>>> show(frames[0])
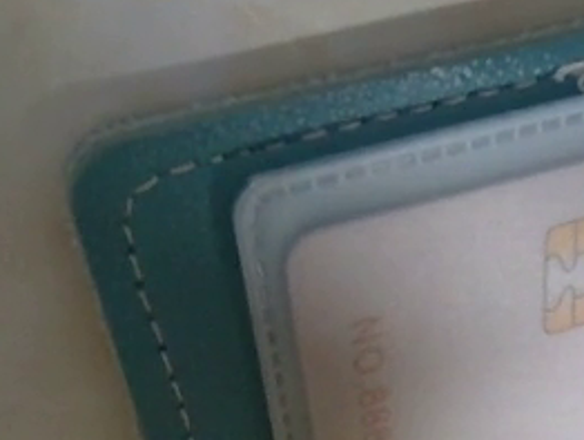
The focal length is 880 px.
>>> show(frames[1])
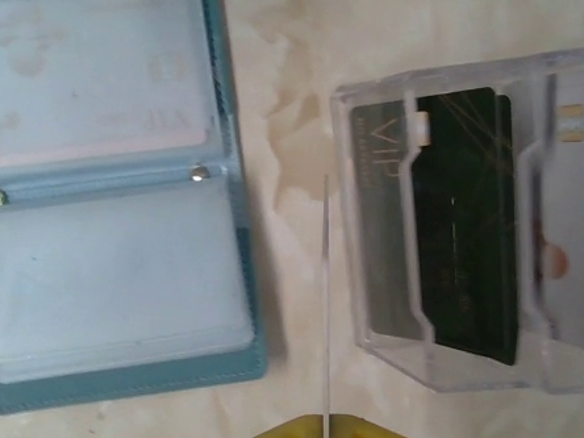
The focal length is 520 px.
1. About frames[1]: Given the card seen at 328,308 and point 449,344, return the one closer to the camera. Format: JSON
{"result": "point 449,344"}
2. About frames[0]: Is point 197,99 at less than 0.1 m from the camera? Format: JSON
{"result": true}
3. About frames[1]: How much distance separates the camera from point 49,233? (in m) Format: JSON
{"result_m": 0.182}
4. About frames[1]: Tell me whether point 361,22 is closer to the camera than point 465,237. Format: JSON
{"result": false}
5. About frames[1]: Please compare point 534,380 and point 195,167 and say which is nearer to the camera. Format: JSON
{"result": "point 534,380"}
